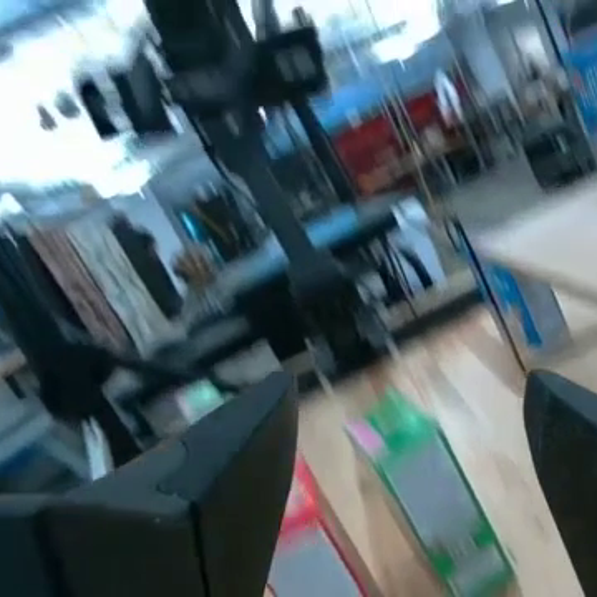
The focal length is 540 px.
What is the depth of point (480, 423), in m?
0.502
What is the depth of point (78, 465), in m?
2.026
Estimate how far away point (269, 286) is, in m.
1.146
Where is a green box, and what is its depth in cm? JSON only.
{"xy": [397, 436], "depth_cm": 31.1}
